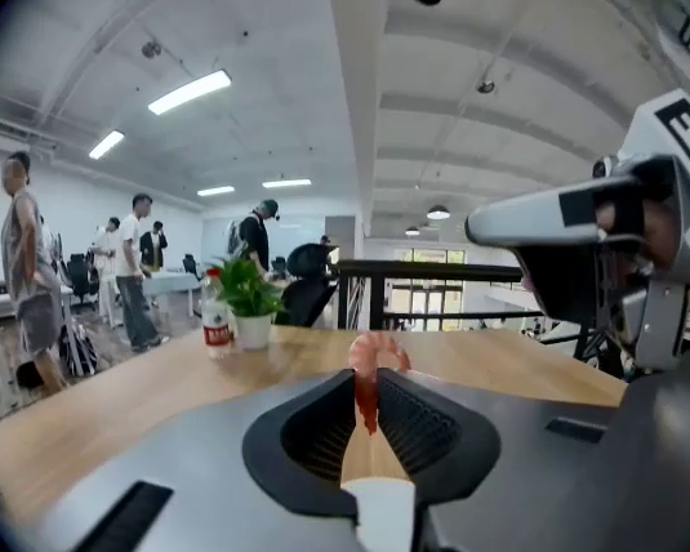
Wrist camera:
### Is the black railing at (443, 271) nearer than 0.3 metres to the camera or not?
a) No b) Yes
a

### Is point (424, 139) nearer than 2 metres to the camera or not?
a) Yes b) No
b

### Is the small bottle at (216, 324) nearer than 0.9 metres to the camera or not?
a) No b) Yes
b

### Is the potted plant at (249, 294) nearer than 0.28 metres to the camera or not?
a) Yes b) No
b

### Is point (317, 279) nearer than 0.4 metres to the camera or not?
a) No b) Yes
a

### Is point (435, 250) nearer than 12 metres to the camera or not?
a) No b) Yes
b

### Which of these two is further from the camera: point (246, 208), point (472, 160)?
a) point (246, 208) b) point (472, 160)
a

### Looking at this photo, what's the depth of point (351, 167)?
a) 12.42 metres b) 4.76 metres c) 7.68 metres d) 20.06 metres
b

